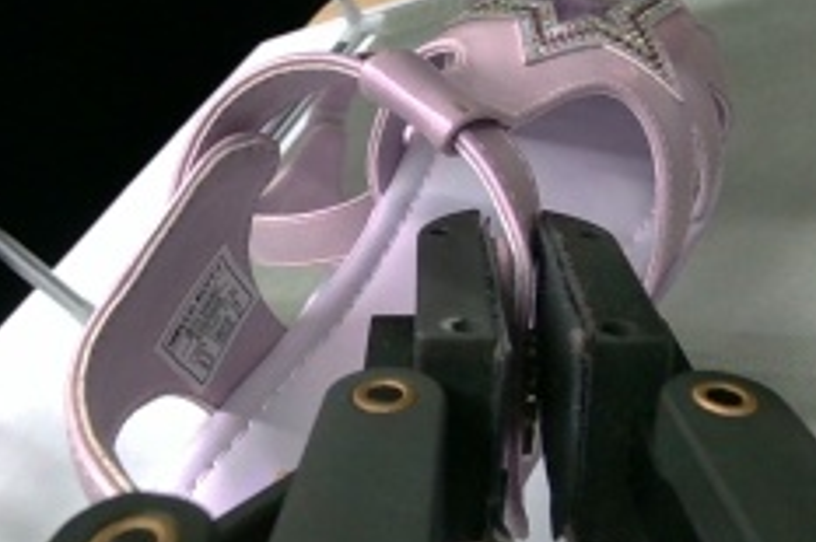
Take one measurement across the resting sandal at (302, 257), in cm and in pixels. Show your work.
Real size: about 14.1 cm
Endpoints: (76, 371), (711, 53)
Apparent size = sqrt((711 - 76)^2 + (371 - 53)^2) = 710 px
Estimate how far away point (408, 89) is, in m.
0.120
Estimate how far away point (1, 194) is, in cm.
98.6
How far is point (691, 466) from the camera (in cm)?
6.3
